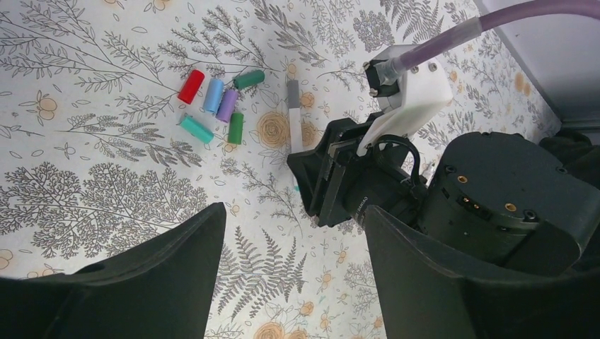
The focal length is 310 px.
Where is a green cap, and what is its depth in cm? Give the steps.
Location: (252, 78)
Opposite edges: (233, 84), (264, 74)
Size in the image = sqrt((264 - 233)^2 + (84 - 74)^2) = 33 px
Actual size ≈ 3.3 cm
Distance from the camera = focal length * actual size / size in the image = 310 * 3.3 / 33 = 31.0 cm
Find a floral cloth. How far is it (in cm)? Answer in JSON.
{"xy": [111, 176], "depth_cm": 25.2}
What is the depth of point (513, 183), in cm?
13.5
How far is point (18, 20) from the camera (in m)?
0.215
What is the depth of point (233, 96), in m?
0.294
